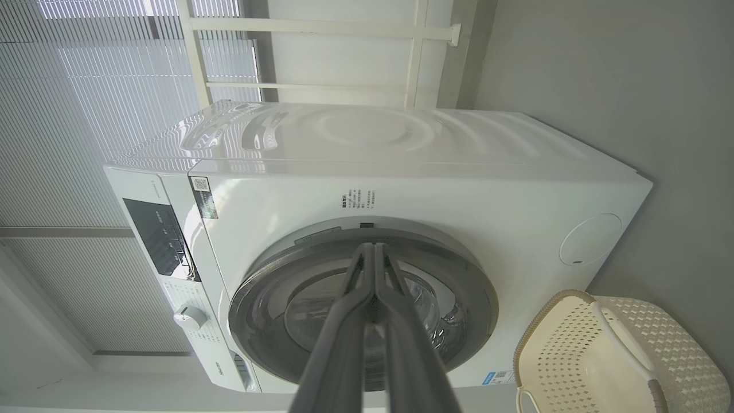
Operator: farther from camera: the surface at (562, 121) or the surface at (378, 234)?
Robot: the surface at (562, 121)
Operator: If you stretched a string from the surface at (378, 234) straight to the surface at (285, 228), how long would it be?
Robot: 5.6 inches
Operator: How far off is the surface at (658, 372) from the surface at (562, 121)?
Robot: 20.0 inches
